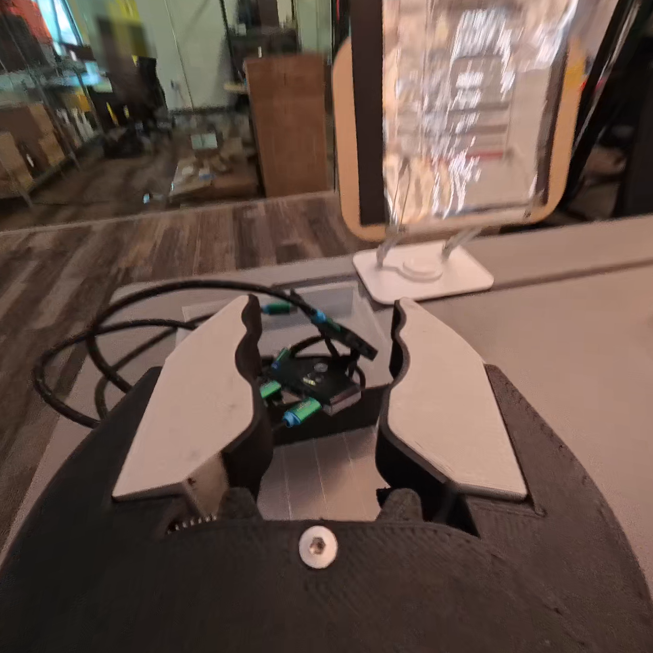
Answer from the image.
What's the camera's distance to the printed sheet at (456, 102)? Tell me briefly. 40.3cm.
What's the camera's distance to the small black HDMI switch at (316, 380)? Tell me briefly. 30.5cm.
What's the camera's distance to the grey table at (548, 374)? Tell me briefly. 42.3cm.
What's the camera's distance to the point at (11, 245)? Tell me briefly. 230.1cm.
What's the camera's distance to the point at (425, 245)? Tell me briefly. 66.4cm.
What's the camera's distance to the point at (180, 500)? Tell me briefly. 6.2cm.
In three-dimensional space, how far apart are the printed sheet at (456, 102) and the small black HDMI switch at (316, 380)? Tell me briefly. Approximately 38.9cm.
From the camera's viewpoint, is the point at (427, 124) closer in than the point at (229, 79)? yes
